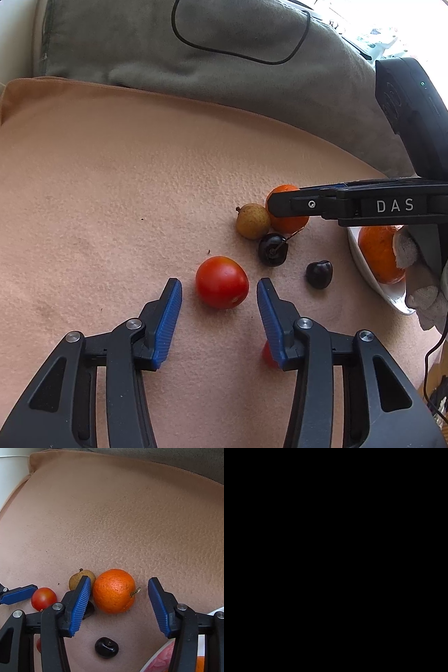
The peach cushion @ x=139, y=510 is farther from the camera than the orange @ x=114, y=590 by 44 mm.
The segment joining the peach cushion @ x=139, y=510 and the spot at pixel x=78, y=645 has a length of 173 mm.
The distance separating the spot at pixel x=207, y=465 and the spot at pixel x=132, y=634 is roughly 195 mm.
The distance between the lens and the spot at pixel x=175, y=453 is 109 mm.
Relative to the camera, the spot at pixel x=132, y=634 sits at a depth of 124 mm.
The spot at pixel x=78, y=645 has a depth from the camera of 134 mm.
